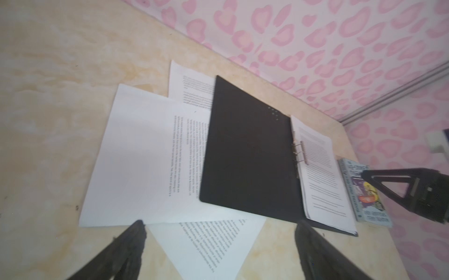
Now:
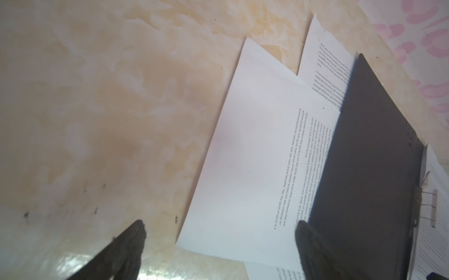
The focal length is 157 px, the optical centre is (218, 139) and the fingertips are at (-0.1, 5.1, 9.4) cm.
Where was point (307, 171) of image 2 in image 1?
[190, 152]
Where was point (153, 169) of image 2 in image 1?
[51, 178]
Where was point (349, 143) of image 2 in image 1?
[223, 128]
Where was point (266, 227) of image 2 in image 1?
[161, 196]
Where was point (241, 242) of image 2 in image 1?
[141, 211]
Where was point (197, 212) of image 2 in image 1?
[95, 198]
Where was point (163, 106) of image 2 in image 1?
[55, 136]
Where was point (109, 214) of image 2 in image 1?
[14, 216]
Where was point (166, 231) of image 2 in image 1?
[68, 217]
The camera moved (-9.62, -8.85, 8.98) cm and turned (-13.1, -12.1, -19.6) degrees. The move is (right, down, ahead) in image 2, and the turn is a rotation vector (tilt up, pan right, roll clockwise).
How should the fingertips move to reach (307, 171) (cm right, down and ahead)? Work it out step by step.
Match in image 1: (190, 152)
Lens distortion: small
With the camera's turn undone = (190, 152) rotated by (13.1, 12.1, 19.6) degrees = (226, 112)
Parallax in x = 226 - 307 = -81 px
Pixels from centre = 226 - 218 = 8 px
Depth = (focal length · move right - pixels from centre · move ahead) / parallax = (157 · (-9.62) - 8 · 8.98) / (-81) = (-1510.34 - 71.84) / (-81) = -1582.18 / (-81) = 19.5 cm
Right of the camera ≈ 11.0 cm
Down from the camera ≈ 3.7 cm
Offset = (right, down, depth) - fingertips = (11.0, 3.7, 19.5) - (-0.1, 5.1, 9.4) = (11.1, -1.4, 10.1) cm
Between the fingers? no
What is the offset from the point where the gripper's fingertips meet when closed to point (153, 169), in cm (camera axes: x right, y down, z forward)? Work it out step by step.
Match in image 1: (51, 178)
Lens distortion: small
With the camera's turn undone = (51, 178) rotated by (13.1, 12.1, 19.6) degrees = (111, 95)
Parallax in y = 95 - 169 = -74 px
Pixels from centre = 95 - 139 = -44 px
Depth = (focal length · move down - pixels from centre · move ahead) / parallax = (157 · (-8.85) - (-44) · 8.98) / (-74) = (-1389.45 - (-395.12)) / (-74) = -994.33 / (-74) = 13.4 cm
Right of the camera ≈ -5.6 cm
Down from the camera ≈ 2.4 cm
Offset = (right, down, depth) - fingertips = (-5.6, 2.4, 13.4) - (-0.1, 5.1, 9.4) = (-5.5, -2.7, 4.0) cm
Between the fingers? no
